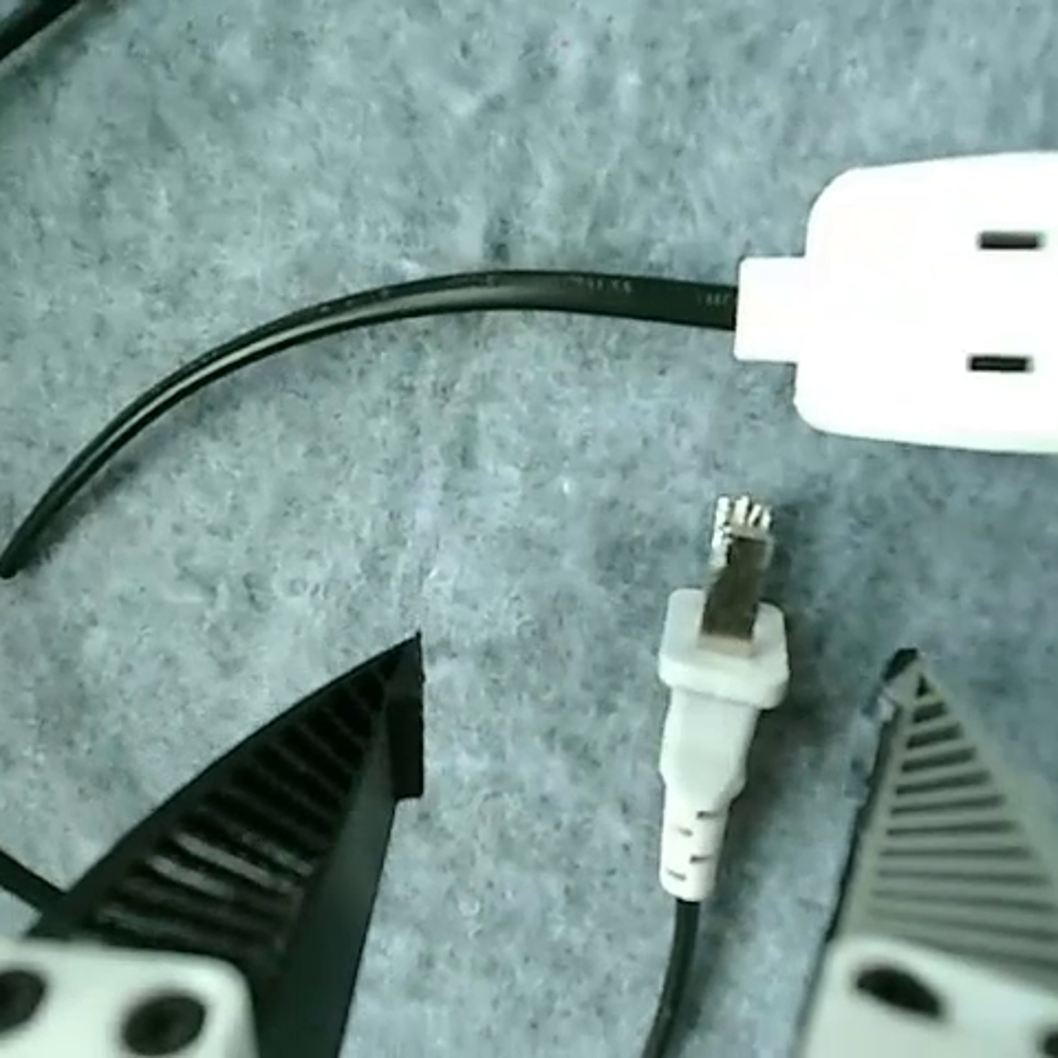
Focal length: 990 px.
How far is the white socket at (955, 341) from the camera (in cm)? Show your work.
True size ≈ 2.8 cm
Endpoints: (955, 159), (955, 446)
Size in the image = 446 − 159 = 287 px
Distance from the camera = focal length × true size ÷ size in the image = 990 × 2.8 ÷ 287 = 9.7 cm
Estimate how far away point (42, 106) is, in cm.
14.8
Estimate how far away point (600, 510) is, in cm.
13.6
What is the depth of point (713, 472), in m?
0.131
